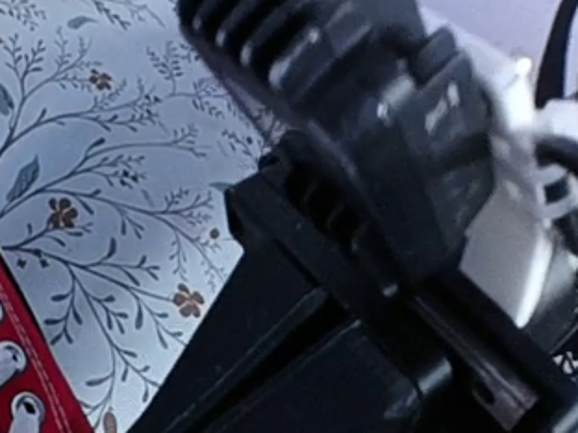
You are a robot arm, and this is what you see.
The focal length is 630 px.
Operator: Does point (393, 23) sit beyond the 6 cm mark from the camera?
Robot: yes
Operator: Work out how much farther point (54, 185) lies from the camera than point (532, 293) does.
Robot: 13.5 cm
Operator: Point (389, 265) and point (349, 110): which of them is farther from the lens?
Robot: point (389, 265)
